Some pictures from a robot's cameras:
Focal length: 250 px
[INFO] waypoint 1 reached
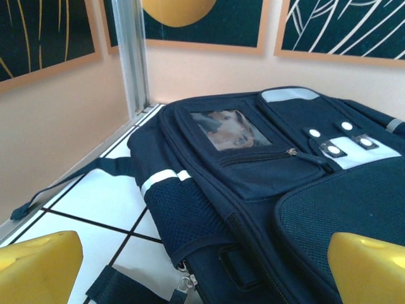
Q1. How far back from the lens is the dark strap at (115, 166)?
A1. 32.8 centimeters

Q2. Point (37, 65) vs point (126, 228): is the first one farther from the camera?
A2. yes

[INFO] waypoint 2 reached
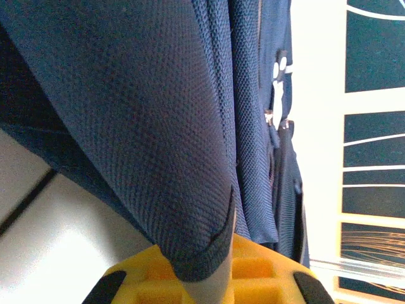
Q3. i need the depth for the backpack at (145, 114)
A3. 5.6 centimeters

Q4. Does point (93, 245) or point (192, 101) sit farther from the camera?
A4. point (93, 245)

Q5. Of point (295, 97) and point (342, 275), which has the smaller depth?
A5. point (295, 97)

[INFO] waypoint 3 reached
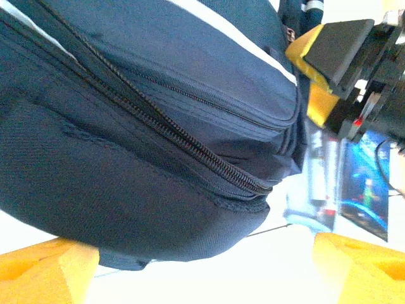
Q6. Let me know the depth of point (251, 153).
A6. 18.9 centimeters

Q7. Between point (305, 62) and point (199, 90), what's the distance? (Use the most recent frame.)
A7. 12.9 centimeters

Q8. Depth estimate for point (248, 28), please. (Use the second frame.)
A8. 11.0 centimeters

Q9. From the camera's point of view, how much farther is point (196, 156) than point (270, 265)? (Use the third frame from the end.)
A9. 8.4 centimeters

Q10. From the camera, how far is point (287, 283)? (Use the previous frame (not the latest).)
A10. 5.9 centimeters

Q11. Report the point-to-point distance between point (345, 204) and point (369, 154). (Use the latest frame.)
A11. 12.1 centimeters

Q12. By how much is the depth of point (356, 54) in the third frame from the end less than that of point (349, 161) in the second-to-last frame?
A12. 10.2 centimeters

